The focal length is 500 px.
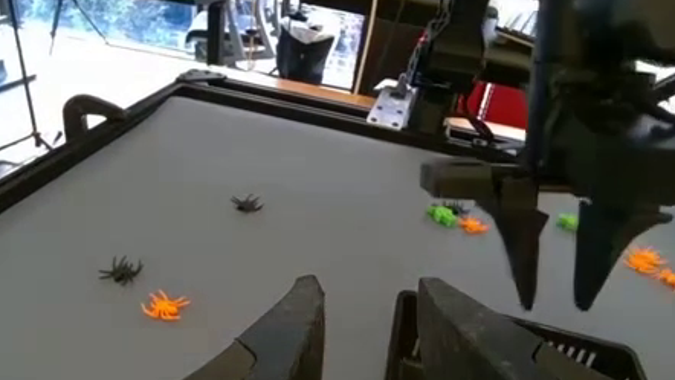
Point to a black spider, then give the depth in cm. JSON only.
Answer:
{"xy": [122, 269], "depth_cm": 38.7}

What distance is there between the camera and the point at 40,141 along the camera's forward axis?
2168 millimetres

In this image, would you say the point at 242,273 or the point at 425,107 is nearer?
the point at 242,273

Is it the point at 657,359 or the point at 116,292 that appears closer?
the point at 116,292

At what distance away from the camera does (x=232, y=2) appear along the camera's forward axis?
89.75 inches

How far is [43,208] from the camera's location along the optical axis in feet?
1.453

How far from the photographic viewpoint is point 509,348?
0.231ft

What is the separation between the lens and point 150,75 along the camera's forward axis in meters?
3.008

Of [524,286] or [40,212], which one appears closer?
[524,286]

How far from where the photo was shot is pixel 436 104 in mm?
680

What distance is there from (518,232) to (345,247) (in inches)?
7.56

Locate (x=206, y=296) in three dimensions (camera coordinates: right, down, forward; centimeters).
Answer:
(-10.3, 8.4, 38.1)

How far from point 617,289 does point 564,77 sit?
283 mm

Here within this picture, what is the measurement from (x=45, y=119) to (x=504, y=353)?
271.0cm

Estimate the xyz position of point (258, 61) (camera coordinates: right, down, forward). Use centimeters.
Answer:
(-44.5, -71.6, 279.6)

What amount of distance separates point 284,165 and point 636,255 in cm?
39.4

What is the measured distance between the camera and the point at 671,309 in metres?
0.466

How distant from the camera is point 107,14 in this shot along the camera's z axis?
3.266m
